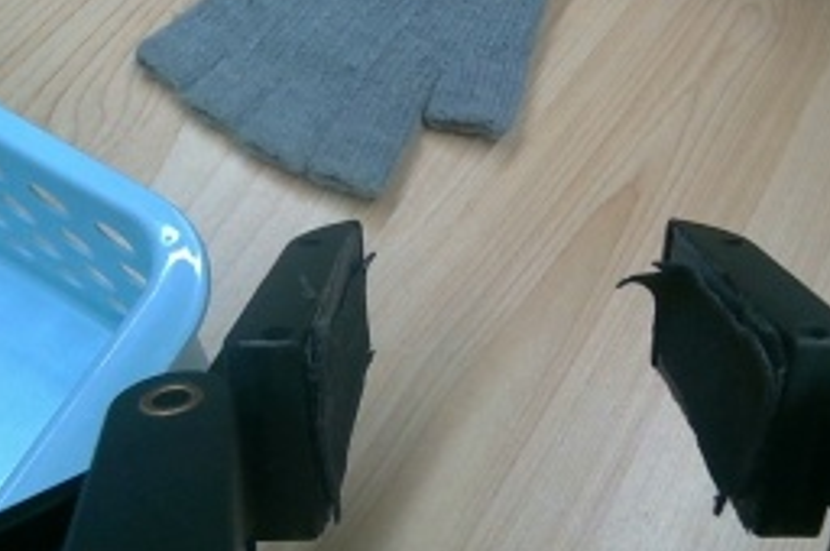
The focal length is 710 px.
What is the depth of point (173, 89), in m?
0.224
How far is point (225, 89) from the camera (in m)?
0.219
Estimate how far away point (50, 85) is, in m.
0.219
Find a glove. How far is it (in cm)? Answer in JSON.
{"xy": [358, 40], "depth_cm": 23.4}
